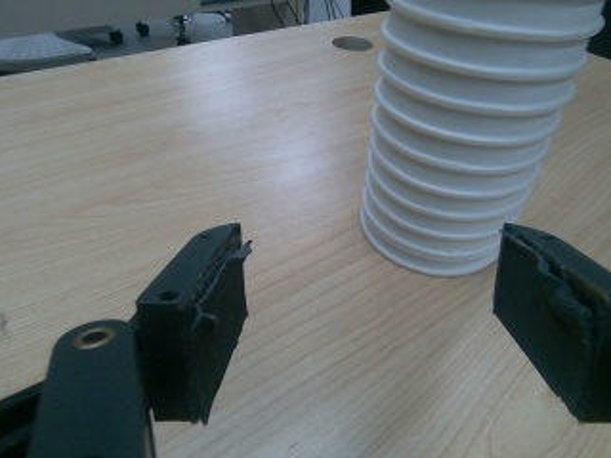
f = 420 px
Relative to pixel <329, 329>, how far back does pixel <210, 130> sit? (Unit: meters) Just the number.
0.13
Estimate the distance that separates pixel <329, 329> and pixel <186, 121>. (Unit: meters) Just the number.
0.22
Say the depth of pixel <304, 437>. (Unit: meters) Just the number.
0.16
